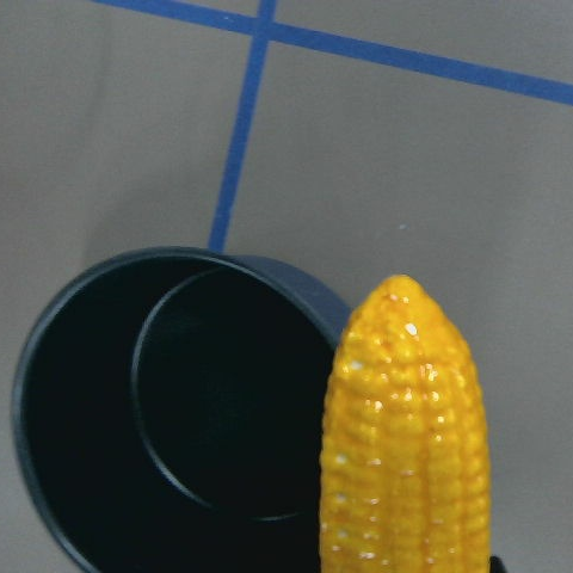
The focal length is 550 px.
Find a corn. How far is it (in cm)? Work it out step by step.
Pixel: (406, 456)
Opposite edges: (324, 424), (485, 424)
Size in the image = 485 − 324 = 161 px
Physical size ≈ 3.8 cm
Depth = focal length × physical size ÷ size in the image = 550 × 3.8 ÷ 161 = 13.0 cm
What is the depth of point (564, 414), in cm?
29.9
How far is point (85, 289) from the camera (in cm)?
25.3
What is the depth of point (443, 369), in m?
0.129
